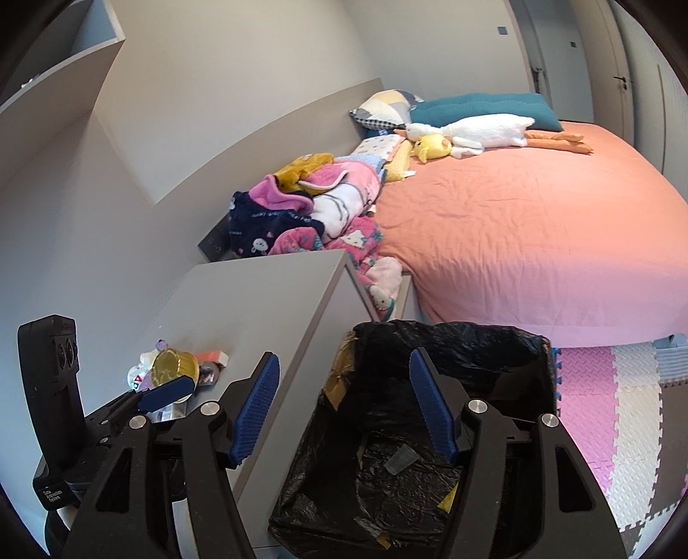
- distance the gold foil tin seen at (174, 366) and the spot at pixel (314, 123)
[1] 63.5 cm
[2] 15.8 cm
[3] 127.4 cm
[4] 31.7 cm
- 3
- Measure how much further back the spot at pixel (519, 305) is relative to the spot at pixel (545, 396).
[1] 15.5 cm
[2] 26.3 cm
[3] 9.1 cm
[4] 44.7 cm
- 4
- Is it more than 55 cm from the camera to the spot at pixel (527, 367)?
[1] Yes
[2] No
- 2
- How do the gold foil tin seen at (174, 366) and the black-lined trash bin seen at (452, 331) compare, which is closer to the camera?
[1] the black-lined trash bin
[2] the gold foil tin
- 2
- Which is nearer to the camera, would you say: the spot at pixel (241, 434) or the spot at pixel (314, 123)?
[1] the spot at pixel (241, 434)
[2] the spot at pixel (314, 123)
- 1
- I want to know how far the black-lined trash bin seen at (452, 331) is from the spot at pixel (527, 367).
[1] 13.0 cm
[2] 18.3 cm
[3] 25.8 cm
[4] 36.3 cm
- 1
